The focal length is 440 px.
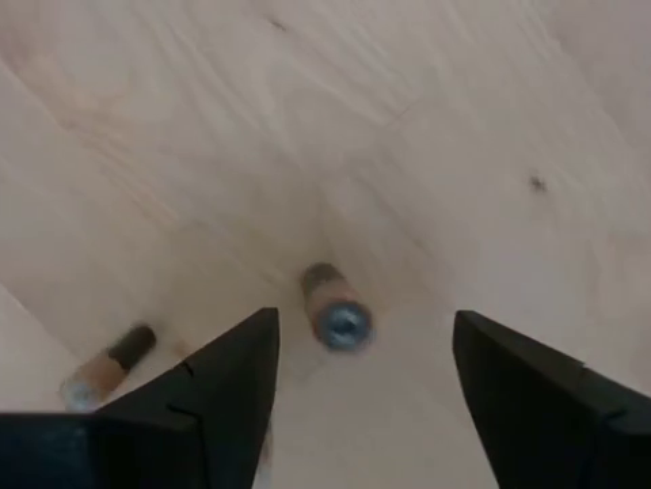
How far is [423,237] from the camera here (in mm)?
144

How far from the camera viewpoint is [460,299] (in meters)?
0.147

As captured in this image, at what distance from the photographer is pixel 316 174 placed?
0.453 feet

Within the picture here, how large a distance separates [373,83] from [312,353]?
8.8 cm

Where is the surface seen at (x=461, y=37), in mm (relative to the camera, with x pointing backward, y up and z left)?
(-138, 65, -43)

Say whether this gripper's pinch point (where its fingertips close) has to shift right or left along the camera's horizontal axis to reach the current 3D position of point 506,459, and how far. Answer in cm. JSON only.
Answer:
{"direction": "right", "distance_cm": 2.3}

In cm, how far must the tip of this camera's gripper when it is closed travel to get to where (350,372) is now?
4.4

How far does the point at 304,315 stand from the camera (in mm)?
143

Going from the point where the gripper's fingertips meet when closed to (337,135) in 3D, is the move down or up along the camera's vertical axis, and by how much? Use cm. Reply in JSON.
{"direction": "up", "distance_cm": 5.3}

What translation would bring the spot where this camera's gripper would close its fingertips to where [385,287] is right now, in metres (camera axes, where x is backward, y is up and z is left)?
(-0.035, 0.005, -0.009)

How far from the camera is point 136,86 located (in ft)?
0.428

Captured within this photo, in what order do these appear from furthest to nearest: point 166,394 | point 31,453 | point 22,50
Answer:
point 22,50 > point 166,394 > point 31,453

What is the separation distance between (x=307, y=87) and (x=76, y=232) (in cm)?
8.3

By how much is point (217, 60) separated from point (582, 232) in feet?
0.431

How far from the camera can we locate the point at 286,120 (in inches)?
5.33

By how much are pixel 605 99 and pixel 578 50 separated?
0.018m

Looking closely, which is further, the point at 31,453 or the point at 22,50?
the point at 22,50

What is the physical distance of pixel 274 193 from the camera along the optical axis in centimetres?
13.8

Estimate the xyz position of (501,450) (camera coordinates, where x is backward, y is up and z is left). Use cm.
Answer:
(-8.3, -3.9, -3.3)

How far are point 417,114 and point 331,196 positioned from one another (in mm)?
37

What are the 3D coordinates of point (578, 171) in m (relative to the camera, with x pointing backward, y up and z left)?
(-0.146, 0.024, -0.085)

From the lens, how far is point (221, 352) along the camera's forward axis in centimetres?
7.8

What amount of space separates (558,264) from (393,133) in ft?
0.235

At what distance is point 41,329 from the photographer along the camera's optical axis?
135mm

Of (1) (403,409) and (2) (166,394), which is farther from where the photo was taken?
(1) (403,409)

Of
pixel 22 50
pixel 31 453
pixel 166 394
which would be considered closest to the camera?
pixel 31 453

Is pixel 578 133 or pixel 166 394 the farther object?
pixel 578 133
